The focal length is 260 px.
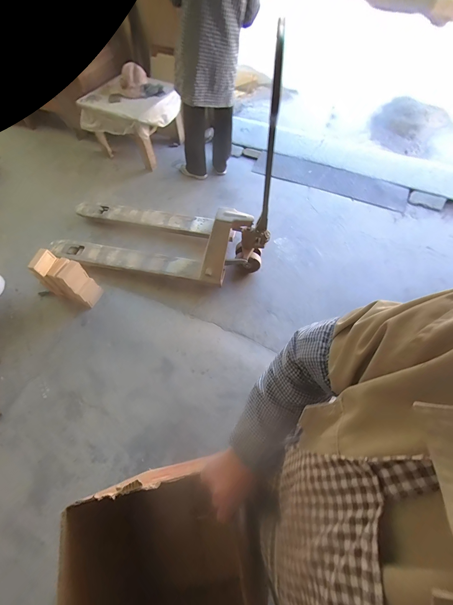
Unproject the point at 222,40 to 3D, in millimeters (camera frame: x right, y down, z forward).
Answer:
(-19, -1330, 1329)

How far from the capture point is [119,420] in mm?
1273

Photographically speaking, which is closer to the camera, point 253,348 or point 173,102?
point 253,348

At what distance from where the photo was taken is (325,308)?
1616 millimetres

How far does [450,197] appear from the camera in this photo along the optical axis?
1747 millimetres

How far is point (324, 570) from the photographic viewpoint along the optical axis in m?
0.202

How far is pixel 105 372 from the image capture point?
137.6cm

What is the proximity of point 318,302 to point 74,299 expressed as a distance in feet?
4.744

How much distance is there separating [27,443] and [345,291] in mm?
1871

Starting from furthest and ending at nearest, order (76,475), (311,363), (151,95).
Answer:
(151,95) → (76,475) → (311,363)

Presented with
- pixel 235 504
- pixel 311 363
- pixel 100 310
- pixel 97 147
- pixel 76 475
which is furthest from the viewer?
pixel 97 147

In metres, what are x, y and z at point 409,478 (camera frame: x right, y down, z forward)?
(0.123, 0.119, 0.176)

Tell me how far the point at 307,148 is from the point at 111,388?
6.788 ft

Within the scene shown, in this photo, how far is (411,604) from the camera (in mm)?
149

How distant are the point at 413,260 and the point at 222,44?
1.652 metres

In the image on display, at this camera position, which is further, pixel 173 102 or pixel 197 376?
pixel 173 102

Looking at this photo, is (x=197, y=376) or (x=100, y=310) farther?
(x=100, y=310)

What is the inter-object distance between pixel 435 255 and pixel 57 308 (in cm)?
237.1

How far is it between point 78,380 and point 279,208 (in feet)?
5.344

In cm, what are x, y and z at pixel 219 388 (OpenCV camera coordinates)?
(-3.7, 44.6, 135.8)

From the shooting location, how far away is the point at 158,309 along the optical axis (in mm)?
1534

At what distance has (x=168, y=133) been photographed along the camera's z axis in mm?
2238

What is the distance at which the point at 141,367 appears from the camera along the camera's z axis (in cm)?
137.6
